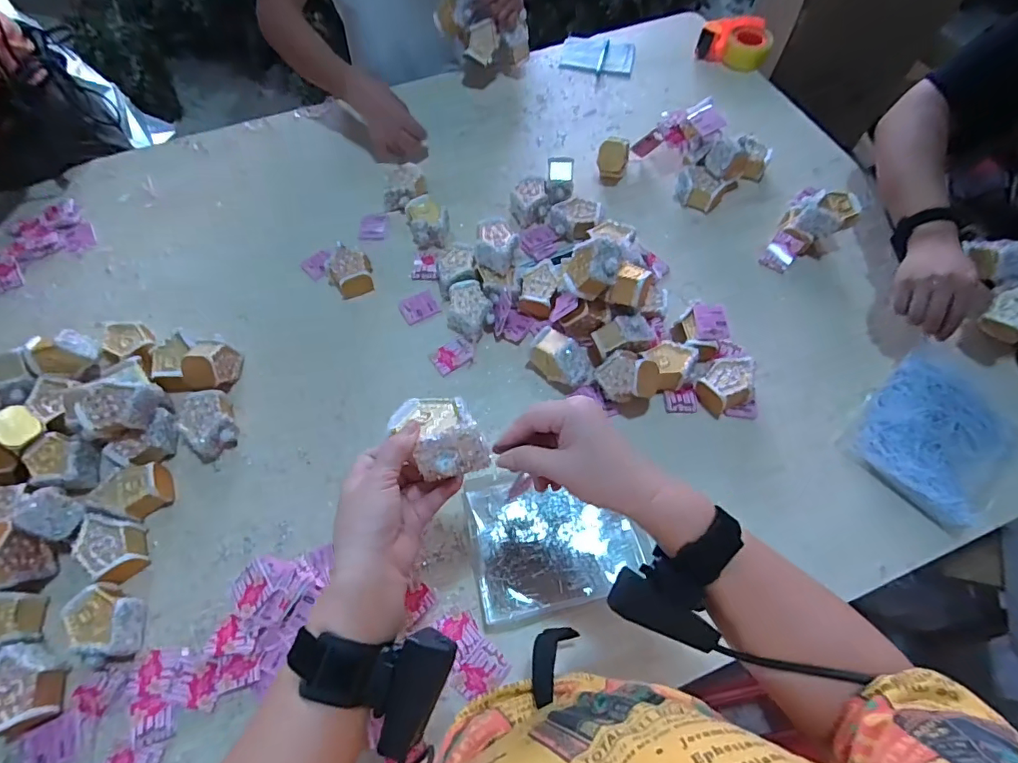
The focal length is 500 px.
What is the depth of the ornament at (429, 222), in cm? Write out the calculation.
Endpoints: (427, 193), (426, 249)
Real size: about 9.6 cm
Size in the image = sqrt((427 - 426)^2 + (249 - 193)^2) = 56 px
Depth = focal length * real size / size in the image = 500 * 9.6 / 56 = 85.7 cm
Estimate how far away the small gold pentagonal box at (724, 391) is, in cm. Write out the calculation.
Endpoints: (717, 359), (717, 418)
Real size: about 8.5 cm
Size in the image = 418 - 359 = 59 px
Depth = focal length * real size / size in the image = 500 * 8.5 / 59 = 72.0 cm
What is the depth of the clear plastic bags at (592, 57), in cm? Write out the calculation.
Endpoints: (562, 48), (634, 61)
Real size: about 16.6 cm
Size in the image = sqrt((634 - 562)^2 + (61 - 48)^2) = 73 px
Depth = focal length * real size / size in the image = 500 * 16.6 / 73 = 113.7 cm
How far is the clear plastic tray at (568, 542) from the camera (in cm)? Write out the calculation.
Endpoints: (471, 551), (652, 551)
Real size: about 23.0 cm
Size in the image = 652 - 471 = 181 px
Depth = focal length * real size / size in the image = 500 * 23.0 / 181 = 63.5 cm
